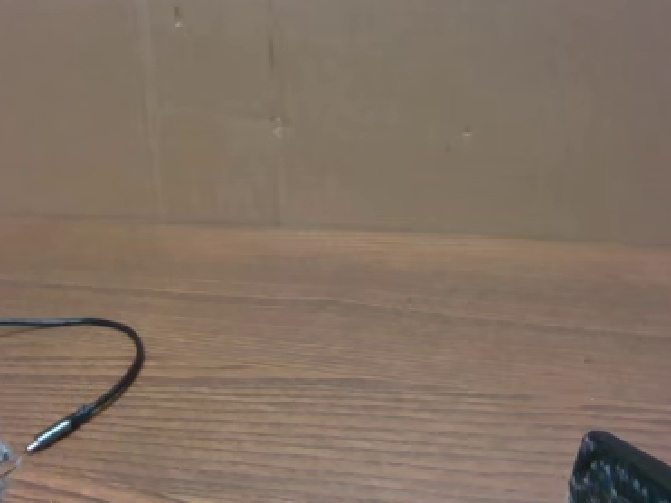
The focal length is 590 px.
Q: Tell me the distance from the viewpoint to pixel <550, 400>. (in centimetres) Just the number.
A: 39.3
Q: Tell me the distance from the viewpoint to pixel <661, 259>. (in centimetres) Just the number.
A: 57.6
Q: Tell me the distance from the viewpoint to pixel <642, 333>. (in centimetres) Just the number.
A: 46.2
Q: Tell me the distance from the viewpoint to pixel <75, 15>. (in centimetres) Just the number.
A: 59.8
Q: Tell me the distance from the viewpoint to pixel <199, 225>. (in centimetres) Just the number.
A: 66.6
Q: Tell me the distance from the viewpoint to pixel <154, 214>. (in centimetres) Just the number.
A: 68.1
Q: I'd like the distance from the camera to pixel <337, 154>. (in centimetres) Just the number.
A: 61.8
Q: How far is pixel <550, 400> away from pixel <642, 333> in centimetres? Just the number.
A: 12.1
